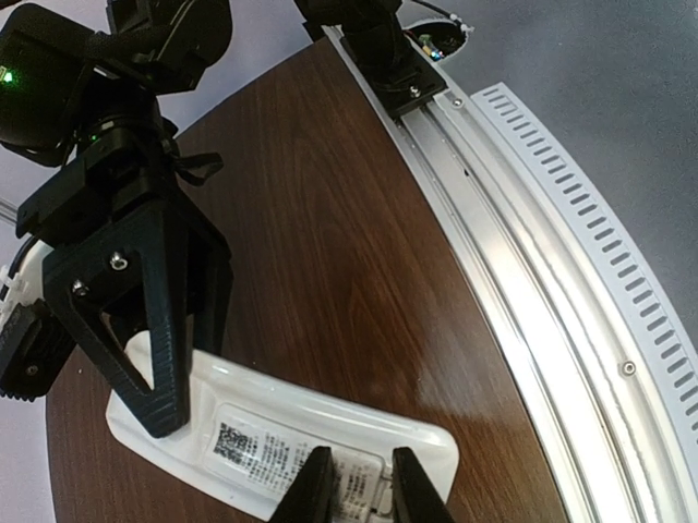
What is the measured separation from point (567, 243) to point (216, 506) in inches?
14.66

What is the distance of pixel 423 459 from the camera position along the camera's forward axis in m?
0.098

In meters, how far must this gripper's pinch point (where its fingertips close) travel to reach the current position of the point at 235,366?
0.055

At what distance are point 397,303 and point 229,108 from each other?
1.356ft

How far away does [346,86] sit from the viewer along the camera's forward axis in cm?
40.4

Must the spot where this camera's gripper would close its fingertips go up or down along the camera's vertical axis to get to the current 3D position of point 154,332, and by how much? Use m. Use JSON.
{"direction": "up", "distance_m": 0.032}

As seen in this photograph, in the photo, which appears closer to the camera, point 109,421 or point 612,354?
point 109,421

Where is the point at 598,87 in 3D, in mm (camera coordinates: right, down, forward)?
(229, -177, 270)

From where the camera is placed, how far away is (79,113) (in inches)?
5.51

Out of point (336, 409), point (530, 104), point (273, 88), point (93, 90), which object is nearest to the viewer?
point (336, 409)

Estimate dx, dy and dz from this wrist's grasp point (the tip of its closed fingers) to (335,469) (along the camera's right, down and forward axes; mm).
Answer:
(-8, 4, 4)

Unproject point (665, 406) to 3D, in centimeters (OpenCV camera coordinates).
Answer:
(20.4, 8.9, 17.3)

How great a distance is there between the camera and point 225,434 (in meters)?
0.105

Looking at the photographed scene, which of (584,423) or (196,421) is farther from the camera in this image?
(584,423)

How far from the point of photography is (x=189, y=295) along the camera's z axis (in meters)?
0.148

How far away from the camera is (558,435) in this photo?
20.1 cm

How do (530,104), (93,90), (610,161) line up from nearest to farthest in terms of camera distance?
(93,90) → (610,161) → (530,104)

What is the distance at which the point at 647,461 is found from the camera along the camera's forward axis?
0.167 meters

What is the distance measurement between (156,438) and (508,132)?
1.090 ft

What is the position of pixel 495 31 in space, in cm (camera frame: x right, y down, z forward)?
(15.9, -28.0, 34.3)

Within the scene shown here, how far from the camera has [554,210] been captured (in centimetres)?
25.4

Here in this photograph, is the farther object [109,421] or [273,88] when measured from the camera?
[273,88]

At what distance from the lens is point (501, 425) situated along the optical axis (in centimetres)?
22.0

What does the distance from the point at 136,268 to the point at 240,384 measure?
0.058 meters

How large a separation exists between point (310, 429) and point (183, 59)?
18.9 centimetres

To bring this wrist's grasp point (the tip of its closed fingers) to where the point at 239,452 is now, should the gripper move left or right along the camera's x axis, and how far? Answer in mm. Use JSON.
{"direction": "left", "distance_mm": 39}

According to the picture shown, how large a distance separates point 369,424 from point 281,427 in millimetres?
27
